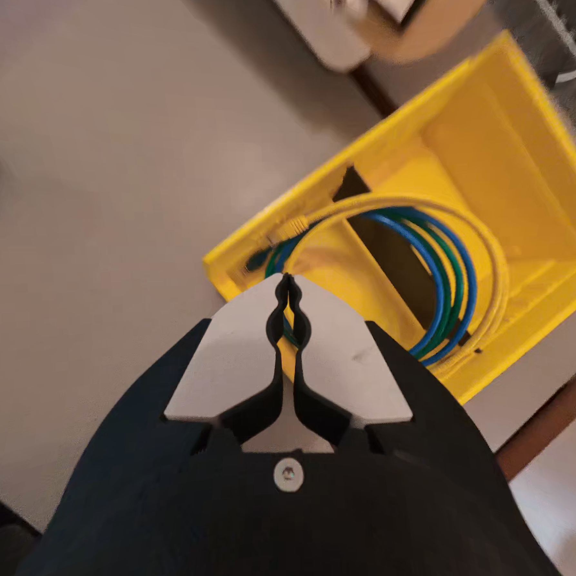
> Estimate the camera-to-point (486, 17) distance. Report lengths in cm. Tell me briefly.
About 30.1 cm from the camera.
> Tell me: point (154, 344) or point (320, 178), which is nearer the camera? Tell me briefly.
The nearer one is point (320, 178).
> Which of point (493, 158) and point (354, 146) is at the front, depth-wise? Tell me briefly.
I'd say point (354, 146).
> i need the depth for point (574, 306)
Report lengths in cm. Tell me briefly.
Looks like 21.0 cm.
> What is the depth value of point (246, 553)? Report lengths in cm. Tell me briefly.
It's about 4.0 cm away.
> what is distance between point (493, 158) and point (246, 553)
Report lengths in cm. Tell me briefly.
I'd say 33.7 cm.
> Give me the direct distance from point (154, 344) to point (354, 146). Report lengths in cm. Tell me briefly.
roughly 26.6 cm
